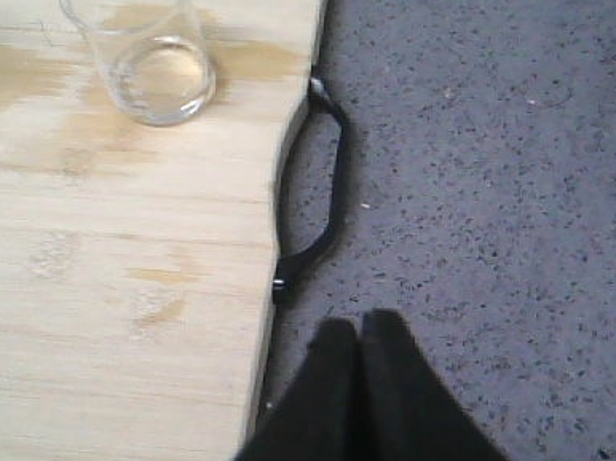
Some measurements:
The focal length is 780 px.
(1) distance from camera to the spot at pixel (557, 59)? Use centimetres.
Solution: 35.5
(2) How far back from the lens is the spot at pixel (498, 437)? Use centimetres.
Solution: 27.6
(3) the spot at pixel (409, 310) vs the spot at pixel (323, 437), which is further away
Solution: spot at pixel (409, 310)
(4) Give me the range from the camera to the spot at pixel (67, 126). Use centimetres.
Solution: 33.8
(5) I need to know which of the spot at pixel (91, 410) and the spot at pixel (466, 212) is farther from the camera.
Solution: spot at pixel (466, 212)
